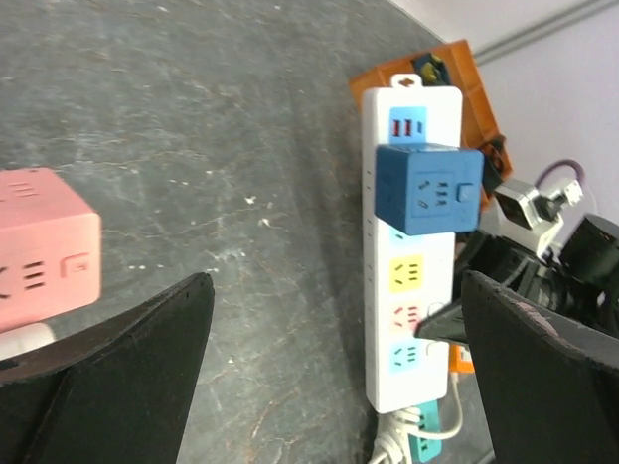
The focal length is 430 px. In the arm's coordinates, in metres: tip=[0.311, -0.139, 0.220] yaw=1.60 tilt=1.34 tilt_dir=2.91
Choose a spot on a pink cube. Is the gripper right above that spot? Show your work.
Pink cube: pixel (10, 225)
Where the gripper would land: (108, 329)
Offset right in the picture ≈ -0.076 m
Offset up in the picture ≈ 0.034 m
Picture right, in the arm's axes = (cos(yaw), sin(yaw)) = (cos(1.60), sin(1.60)) = (-0.029, 1.000)
Picture up, in the arm's axes = (-sin(yaw), cos(yaw)) = (-1.000, -0.029)
Move = offset right * picture right + offset up * picture up = -0.076 * (-0.029, 1.000) + 0.034 * (-1.000, -0.029) = (-0.032, -0.077) m
New position = tip + move = (0.311, -0.139) + (-0.032, -0.077) = (0.279, -0.216) m
Distance to move = sqrt((-0.032)^2 + (-0.077)^2) = 0.083 m
Lined up (within 0.02 m)? 0.083 >= 0.02, so no
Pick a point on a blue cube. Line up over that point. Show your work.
Blue cube: pixel (428, 175)
Where the gripper would land: (108, 329)
Offset right in the picture ≈ 0.128 m
Offset up in the picture ≈ 0.098 m
Picture right, in the arm's axes = (cos(yaw), sin(yaw)) = (cos(1.60), sin(1.60)) = (-0.029, 1.000)
Picture up, in the arm's axes = (-sin(yaw), cos(yaw)) = (-1.000, -0.029)
Move = offset right * picture right + offset up * picture up = 0.128 * (-0.029, 1.000) + 0.098 * (-1.000, -0.029) = (-0.102, 0.125) m
New position = tip + move = (0.311, -0.139) + (-0.102, 0.125) = (0.209, -0.014) m
Distance to move = sqrt((-0.102)^2 + 0.125^2) = 0.161 m
Lined up before the move (within 0.02 m)? 0.161 >= 0.02, so no
